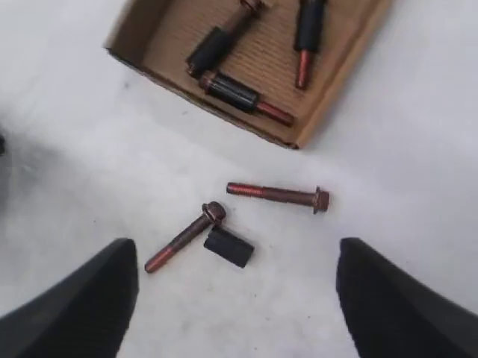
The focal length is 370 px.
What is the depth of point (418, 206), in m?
0.267
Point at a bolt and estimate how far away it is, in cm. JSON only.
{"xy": [213, 210], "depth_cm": 27.3}
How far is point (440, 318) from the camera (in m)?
0.074
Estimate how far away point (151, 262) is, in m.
0.281
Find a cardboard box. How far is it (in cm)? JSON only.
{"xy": [157, 33], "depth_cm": 29.4}
